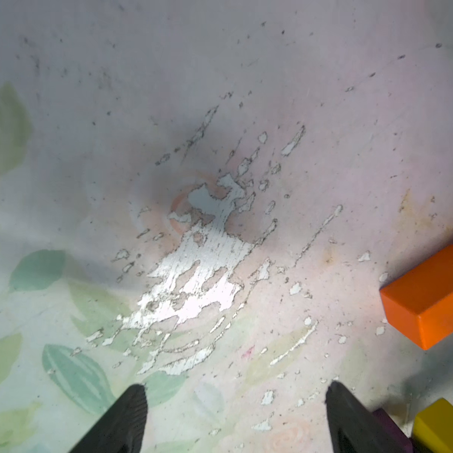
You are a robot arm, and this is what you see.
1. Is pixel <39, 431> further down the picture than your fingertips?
yes
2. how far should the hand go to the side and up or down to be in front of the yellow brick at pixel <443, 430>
right: 149 millimeters; down: 111 millimeters
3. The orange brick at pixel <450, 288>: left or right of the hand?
right
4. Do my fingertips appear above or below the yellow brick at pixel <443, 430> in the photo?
above
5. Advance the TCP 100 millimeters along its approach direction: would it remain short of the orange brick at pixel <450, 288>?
no
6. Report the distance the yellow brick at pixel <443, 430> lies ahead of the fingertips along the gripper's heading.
41 millimeters
